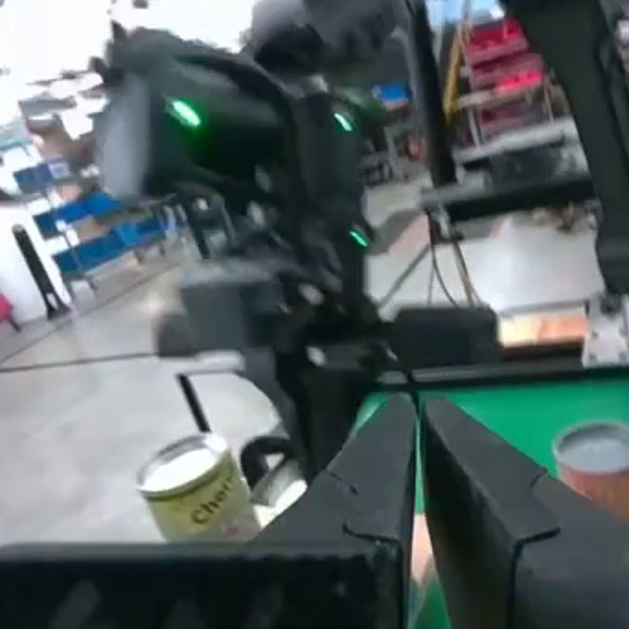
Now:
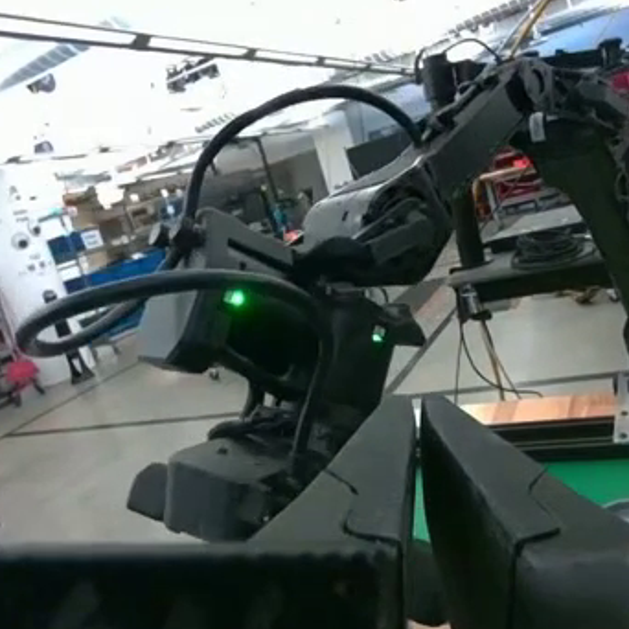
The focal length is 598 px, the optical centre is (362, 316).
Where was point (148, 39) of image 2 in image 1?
out of view
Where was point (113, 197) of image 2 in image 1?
[82, 128]
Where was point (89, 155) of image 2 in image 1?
[53, 82]
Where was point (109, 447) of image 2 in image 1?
[89, 382]
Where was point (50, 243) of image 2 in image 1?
[16, 175]
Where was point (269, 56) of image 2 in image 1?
out of view
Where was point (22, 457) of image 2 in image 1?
[1, 393]
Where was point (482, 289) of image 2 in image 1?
[454, 210]
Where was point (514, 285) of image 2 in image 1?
[487, 205]
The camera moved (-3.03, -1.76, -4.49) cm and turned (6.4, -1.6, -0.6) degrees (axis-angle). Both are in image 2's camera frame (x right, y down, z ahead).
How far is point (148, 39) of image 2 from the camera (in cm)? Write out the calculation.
Same point in image 1: out of view, so can't triangulate
Estimated depth ≈ 422.4 cm
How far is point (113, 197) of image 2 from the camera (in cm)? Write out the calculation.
Same point in image 1: (82, 128)
Lens distortion: small
With the camera's turn undone = (82, 128) rotated by (-6.4, 1.6, 0.6) degrees = (111, 198)
Shift in x = 111 - 113 = -2 px, too small to triangulate
Estimated depth ≈ 556.2 cm
